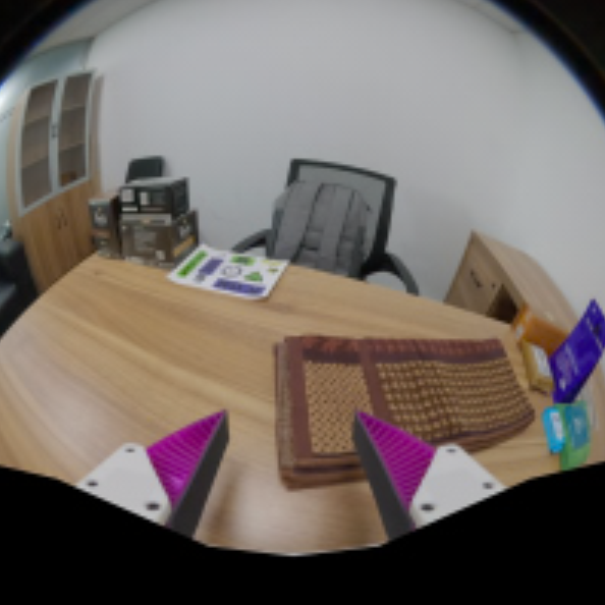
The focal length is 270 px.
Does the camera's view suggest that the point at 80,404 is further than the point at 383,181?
No

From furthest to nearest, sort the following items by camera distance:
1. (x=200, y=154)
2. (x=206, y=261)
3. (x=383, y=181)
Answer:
1. (x=200, y=154)
2. (x=383, y=181)
3. (x=206, y=261)

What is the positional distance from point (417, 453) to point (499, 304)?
0.933 m

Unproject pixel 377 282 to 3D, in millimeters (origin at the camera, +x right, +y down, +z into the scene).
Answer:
(503, -136, 1748)

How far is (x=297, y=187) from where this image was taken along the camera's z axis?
0.865m

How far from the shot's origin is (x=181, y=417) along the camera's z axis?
24.6 cm

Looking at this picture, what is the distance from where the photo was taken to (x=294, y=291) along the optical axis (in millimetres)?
452

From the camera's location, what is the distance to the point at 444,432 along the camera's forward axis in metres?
0.236

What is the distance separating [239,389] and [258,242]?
27.87 inches

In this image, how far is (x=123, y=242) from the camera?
0.446 metres

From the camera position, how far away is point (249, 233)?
1709 millimetres

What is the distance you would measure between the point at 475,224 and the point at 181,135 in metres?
1.950

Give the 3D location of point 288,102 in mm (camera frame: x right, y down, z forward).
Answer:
(-66, -1133, 1189)

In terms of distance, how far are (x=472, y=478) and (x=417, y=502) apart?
0.026 metres

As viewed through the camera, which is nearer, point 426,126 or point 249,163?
point 426,126

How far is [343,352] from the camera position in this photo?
32.2cm

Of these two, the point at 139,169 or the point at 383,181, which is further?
the point at 139,169

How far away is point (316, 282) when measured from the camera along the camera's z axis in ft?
1.579

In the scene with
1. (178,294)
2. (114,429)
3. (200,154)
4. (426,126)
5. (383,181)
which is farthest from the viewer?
(200,154)

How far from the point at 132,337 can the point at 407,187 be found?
150.5 cm

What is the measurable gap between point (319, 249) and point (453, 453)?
0.803 metres

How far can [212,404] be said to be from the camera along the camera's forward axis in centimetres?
26.5

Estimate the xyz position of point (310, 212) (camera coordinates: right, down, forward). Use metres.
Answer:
(0.027, -0.298, 0.849)
